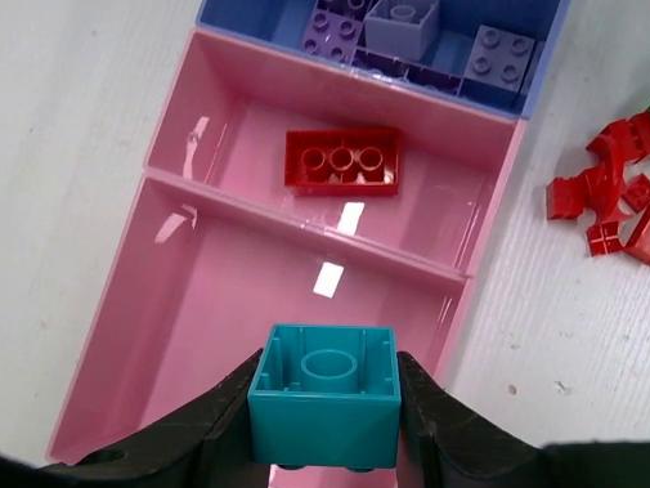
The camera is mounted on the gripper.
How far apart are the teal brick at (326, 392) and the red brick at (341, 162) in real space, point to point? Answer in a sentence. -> The distance from the teal brick at (326, 392) to the red brick at (341, 162) is 19.9 cm.
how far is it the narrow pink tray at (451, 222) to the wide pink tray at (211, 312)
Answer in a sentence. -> The distance from the narrow pink tray at (451, 222) to the wide pink tray at (211, 312) is 15.3 cm.
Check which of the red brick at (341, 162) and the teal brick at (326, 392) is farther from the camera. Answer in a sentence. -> Seen from the camera, of the red brick at (341, 162) and the teal brick at (326, 392) the further one is the red brick.
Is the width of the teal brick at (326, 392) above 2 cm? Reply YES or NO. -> YES
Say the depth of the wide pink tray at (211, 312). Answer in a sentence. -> The distance from the camera to the wide pink tray at (211, 312) comes out to 30.6 cm.
